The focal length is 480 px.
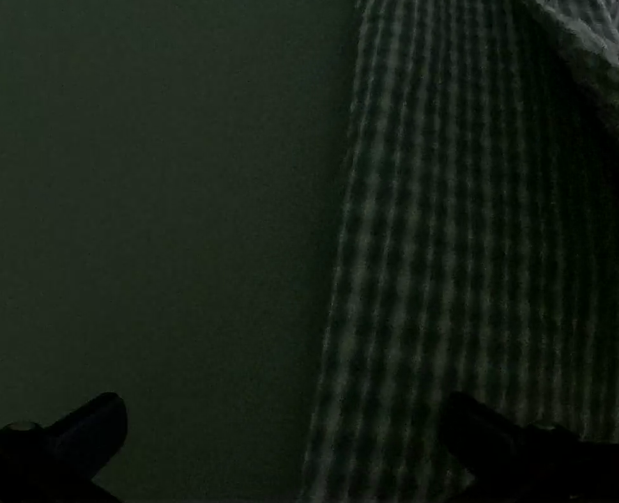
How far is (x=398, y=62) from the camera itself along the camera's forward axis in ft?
0.68

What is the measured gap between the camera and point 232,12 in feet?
0.72

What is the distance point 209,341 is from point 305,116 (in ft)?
0.34

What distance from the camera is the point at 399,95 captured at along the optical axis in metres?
0.20

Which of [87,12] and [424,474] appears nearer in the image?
[424,474]

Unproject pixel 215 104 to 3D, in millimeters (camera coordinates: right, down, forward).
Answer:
(-40, -64, 200)

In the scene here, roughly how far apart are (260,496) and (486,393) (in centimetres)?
8.7

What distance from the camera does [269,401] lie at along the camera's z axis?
0.530 feet

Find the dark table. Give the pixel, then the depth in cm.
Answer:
(93,140), 18.7 cm

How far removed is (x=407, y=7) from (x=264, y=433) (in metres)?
0.21

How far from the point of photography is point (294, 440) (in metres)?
0.16

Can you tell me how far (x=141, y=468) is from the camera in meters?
0.15

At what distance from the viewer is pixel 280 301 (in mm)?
174

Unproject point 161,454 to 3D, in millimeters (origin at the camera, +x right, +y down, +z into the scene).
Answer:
(-51, 71, 151)

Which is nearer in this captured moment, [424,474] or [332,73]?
[424,474]

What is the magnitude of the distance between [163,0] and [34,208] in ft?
0.42

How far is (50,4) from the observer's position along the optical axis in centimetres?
21.1

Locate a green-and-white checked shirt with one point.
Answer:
[464, 178]
